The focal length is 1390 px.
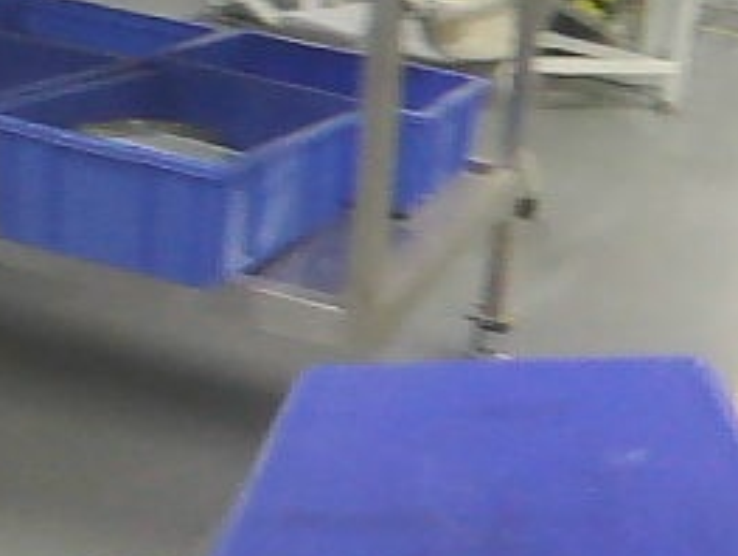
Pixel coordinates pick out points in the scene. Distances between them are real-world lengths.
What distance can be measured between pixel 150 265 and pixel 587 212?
159.5 centimetres

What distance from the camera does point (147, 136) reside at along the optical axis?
2061 millimetres

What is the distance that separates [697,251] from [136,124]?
136.4 cm

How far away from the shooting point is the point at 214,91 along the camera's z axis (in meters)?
2.098

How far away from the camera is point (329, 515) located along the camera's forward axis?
95 mm

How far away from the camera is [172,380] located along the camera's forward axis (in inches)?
92.31

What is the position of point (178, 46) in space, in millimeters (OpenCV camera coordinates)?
(-302, -370, 2258)

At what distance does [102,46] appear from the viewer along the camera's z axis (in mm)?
2338

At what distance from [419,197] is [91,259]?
54.3 cm

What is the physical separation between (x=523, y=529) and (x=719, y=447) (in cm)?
1.8

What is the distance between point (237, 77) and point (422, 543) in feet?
6.626

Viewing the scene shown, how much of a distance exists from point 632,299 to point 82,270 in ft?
4.109

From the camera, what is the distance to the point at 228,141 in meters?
2.115

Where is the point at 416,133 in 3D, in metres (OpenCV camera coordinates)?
(0.070, -0.214, 2.047)

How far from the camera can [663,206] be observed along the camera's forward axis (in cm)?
321.2

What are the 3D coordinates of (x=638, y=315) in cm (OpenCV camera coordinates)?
(51.2, 7.2, 261.1)

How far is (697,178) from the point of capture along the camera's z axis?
340.1cm

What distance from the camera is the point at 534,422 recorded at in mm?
107
